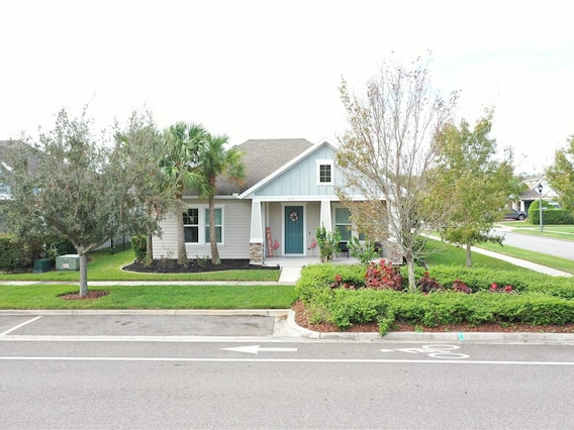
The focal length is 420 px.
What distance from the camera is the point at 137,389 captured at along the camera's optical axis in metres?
5.74

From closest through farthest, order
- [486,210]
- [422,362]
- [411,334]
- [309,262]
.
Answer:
[422,362] → [411,334] → [486,210] → [309,262]

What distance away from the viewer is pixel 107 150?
11.3m

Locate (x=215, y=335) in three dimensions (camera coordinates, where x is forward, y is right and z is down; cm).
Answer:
(861, -146, 248)

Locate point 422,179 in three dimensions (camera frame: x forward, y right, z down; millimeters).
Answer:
(9498, 3025, -800)

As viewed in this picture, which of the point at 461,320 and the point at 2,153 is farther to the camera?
the point at 2,153

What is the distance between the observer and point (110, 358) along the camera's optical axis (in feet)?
23.4

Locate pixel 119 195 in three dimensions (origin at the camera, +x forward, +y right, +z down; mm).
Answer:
(11270, -4524, -533)

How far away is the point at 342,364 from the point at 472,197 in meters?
9.38

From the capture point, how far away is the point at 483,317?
27.8 ft

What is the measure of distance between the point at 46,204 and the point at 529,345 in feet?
37.5

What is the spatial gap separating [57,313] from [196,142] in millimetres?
8116

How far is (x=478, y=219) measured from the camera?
14.1 m

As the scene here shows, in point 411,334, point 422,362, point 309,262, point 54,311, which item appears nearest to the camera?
point 422,362

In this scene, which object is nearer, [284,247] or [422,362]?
[422,362]

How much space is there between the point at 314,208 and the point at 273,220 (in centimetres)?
205

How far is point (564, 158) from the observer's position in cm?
1423

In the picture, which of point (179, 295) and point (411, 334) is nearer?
point (411, 334)

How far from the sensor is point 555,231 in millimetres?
39032

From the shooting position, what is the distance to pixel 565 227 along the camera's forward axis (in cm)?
4477

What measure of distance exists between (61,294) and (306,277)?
7221 millimetres

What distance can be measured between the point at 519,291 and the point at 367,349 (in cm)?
503

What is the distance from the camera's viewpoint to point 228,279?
14.3 metres
